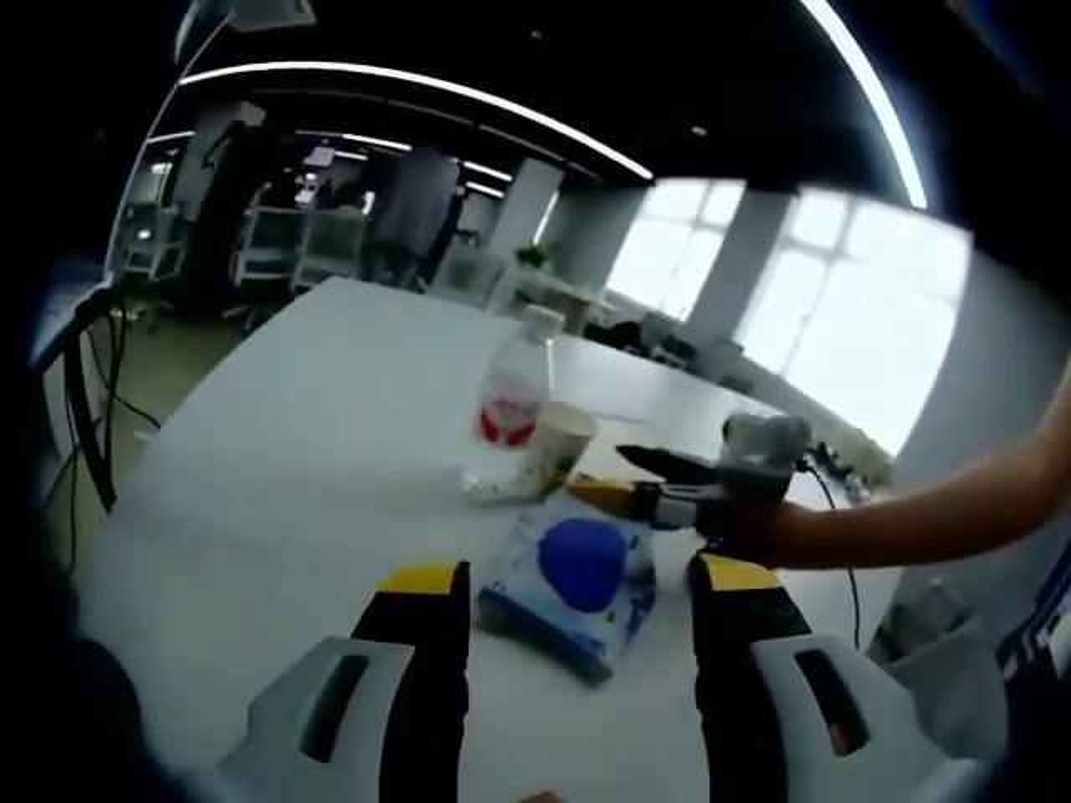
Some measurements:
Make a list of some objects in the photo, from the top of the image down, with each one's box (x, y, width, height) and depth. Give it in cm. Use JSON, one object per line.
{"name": "office chair", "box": [290, 211, 76, 83], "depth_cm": 166.0}
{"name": "office chair", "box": [422, 239, 83, 70], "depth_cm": 207.2}
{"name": "green potted plant", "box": [515, 243, 36, 28], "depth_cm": 351.8}
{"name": "clear plastic bottle", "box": [462, 304, 102, 196], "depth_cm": 27.4}
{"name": "paper cup", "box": [524, 402, 73, 92], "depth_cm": 32.6}
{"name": "blue white plastic packet", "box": [477, 490, 179, 193], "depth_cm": 25.4}

